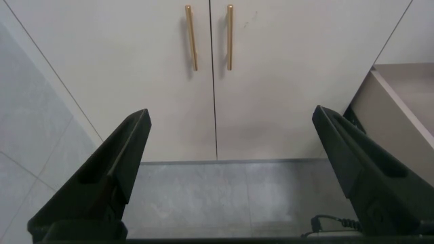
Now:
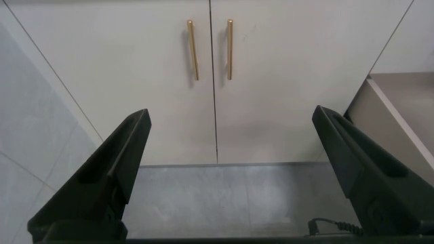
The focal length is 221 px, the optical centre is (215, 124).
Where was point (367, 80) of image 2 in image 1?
[371, 72]
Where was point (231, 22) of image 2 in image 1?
[231, 8]
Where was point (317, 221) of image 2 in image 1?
[320, 218]
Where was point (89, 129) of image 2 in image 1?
[85, 123]
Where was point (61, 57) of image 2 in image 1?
[55, 46]
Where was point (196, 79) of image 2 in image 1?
[195, 70]
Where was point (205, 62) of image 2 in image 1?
[204, 51]
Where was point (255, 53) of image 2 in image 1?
[256, 42]
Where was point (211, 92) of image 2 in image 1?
[210, 84]
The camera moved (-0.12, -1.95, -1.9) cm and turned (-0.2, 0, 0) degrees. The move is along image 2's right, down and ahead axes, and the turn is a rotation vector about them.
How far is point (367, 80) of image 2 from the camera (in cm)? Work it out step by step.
Match in image 1: (371, 72)
Lens distortion: small
Without the rotation = (371, 72) rotated by (0.2, 0, 0) degrees = (371, 71)
Disparity in y = 71 - 80 = -9 px, too small to triangulate
Estimated depth ≈ 57.4 cm
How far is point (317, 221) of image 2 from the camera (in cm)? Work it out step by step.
Match in image 1: (320, 218)
Lens distortion: small
Without the rotation = (320, 218) rotated by (0.2, 0, 0) degrees = (320, 217)
Disparity in y = 217 - 221 = -4 px, too small to triangulate
Estimated depth ≈ 66.7 cm
